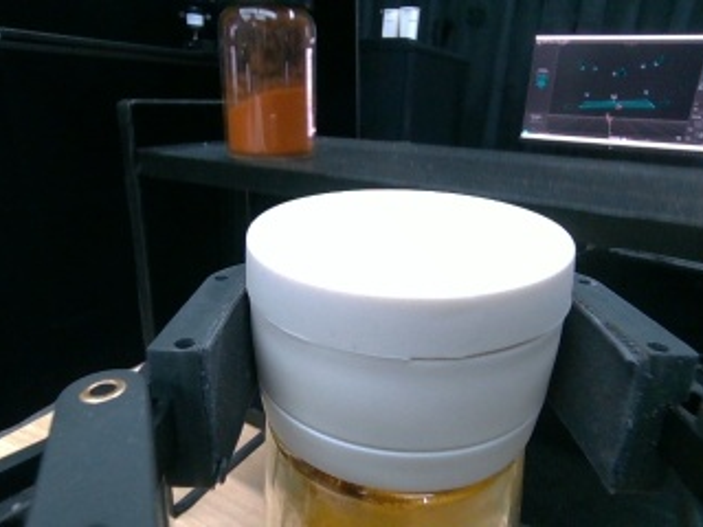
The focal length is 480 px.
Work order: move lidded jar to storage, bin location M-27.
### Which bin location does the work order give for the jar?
The work order gives bin location M-27.

### What's the camera depth reading for point 77,174, in feet?
About 4 ft from the camera.

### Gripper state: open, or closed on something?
Closed on a jar

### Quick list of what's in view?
White-lidded jar, gripper jaws, jar of orange powder, dark shelf, screen, two small white containers

### Need the closer of point 442,71 and point 174,242 to the camera.
Point 174,242, it seems.

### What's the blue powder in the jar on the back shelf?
It's orange-red, not blue

### Please identify which of the orange jar at 266,77 and point 598,86 is nearest the camera.
The orange jar at 266,77 is closer.

